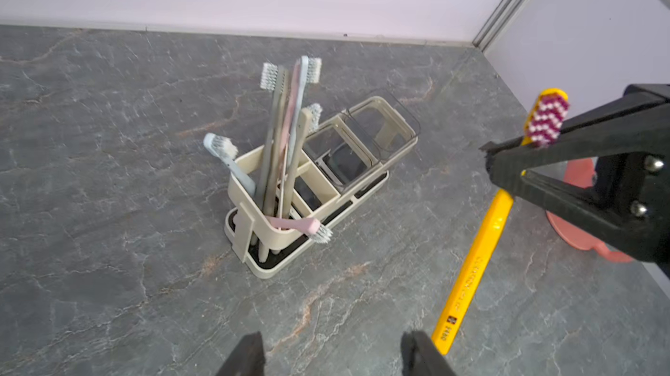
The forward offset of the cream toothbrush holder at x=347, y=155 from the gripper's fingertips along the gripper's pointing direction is 0.258m.
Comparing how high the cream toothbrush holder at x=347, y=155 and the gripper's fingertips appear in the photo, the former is higher.
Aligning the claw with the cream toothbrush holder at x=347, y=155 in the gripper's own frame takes 0.022m right and 0.057m down.
